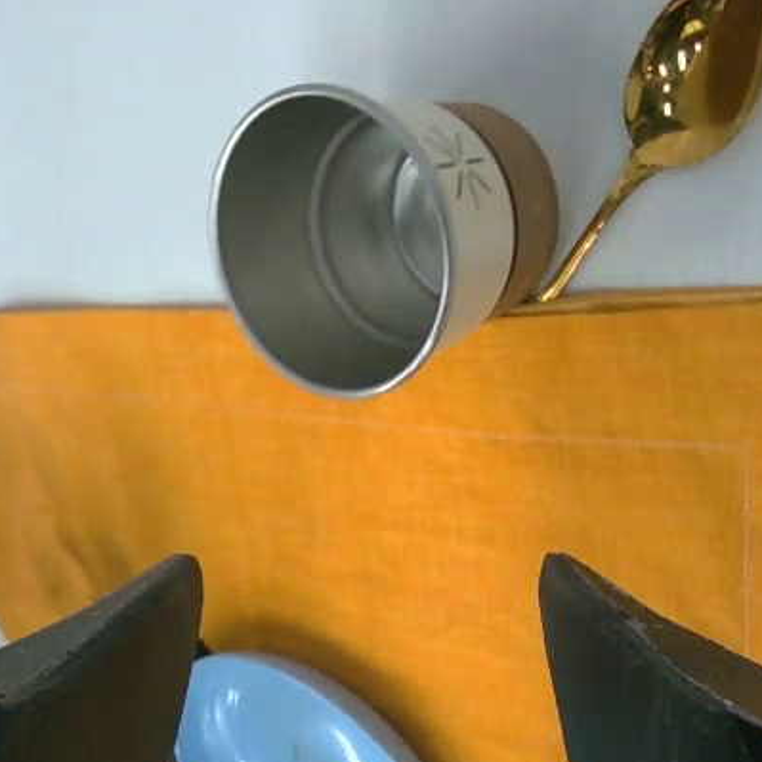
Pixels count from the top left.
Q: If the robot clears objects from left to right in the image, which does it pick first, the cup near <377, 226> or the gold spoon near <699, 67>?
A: the cup
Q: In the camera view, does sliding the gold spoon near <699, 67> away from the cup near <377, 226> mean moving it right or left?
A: right
